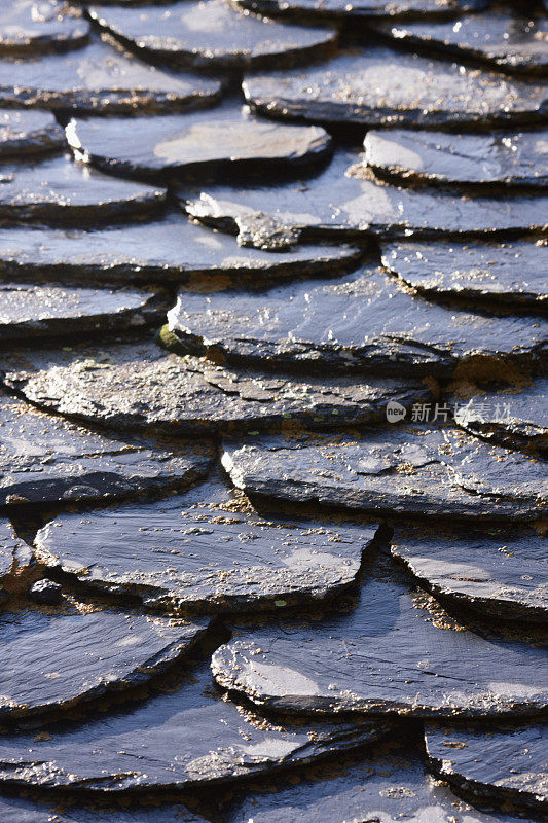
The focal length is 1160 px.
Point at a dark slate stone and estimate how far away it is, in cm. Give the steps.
Pixel: (206, 552)
Edges: (36, 543), (360, 562)
Size in the image = √((360 − 36)² + (562 − 543)²) = 325 px
Physical size ≈ 23.0 cm
Distance = focal length × physical size ÷ size in the image = 1160 × 23.0 ÷ 325 = 82.1 cm
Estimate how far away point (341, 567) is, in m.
0.81
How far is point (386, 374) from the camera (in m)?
0.89
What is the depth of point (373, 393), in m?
0.88
